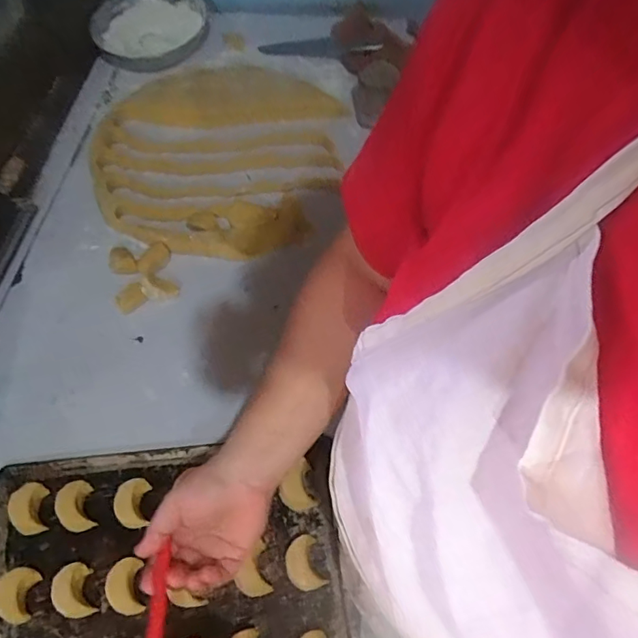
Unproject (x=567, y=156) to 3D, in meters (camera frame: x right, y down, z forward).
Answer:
(0.088, -0.057, 0.201)

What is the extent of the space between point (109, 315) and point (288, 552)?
0.479 meters

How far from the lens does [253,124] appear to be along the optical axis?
1097mm

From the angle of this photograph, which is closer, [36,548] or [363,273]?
[363,273]

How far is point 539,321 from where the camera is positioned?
215 mm

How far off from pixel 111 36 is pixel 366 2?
0.654 metres

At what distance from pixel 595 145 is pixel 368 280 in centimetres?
26.5

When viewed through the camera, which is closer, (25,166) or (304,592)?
(304,592)

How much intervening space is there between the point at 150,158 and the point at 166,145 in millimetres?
42

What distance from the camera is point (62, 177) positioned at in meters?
1.017

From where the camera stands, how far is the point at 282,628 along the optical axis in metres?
0.565

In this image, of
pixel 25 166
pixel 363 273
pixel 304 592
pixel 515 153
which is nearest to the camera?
pixel 515 153

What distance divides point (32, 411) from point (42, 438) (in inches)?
1.99

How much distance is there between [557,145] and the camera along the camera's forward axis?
0.204 meters

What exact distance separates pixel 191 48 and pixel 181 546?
1117 mm

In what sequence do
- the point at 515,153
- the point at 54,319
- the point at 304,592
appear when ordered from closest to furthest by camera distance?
the point at 515,153 < the point at 304,592 < the point at 54,319

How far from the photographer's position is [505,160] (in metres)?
0.219

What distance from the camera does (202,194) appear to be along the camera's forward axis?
97.4cm

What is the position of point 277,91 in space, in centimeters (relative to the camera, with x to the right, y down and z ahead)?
(-9.4, -48.3, 114.3)

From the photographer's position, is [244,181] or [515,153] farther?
[244,181]

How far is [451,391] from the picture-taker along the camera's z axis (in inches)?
9.34

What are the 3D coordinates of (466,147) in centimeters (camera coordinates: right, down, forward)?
(6.2, -7.2, 23.5)

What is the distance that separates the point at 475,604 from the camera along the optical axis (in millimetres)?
231
